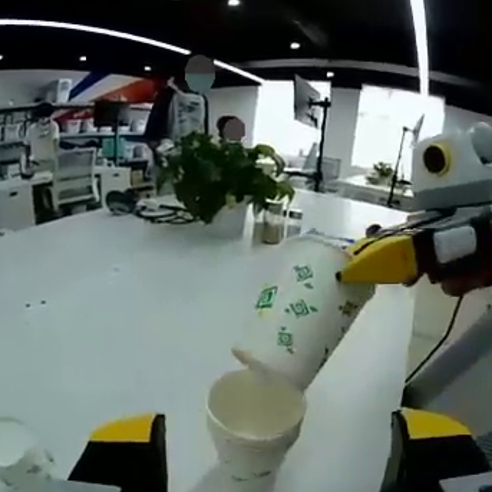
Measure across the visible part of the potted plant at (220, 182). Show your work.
True size ~ 24.7 cm
Endpoints: (194, 215), (250, 148)
Size in pixels = sqrt((250 - 194)**2 + (215 - 148)**2) = 87 px
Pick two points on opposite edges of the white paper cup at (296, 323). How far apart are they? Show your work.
True size ~ 8.3 cm
Endpoints: (269, 371), (339, 248)
Size in pixels = sqrt((339 - 269)**2 + (371 - 248)**2) = 142 px
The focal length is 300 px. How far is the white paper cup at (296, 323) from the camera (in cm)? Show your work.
Depth = focal length * true size / size in pixels = 300 * 8.3 / 142 = 17.5 cm
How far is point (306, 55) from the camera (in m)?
4.31
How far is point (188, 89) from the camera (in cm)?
142.8
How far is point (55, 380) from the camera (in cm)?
29.3
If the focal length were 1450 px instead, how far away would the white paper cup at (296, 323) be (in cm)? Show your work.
Depth = focal length * true size / size in pixels = 1450 * 8.3 / 142 = 84.8 cm
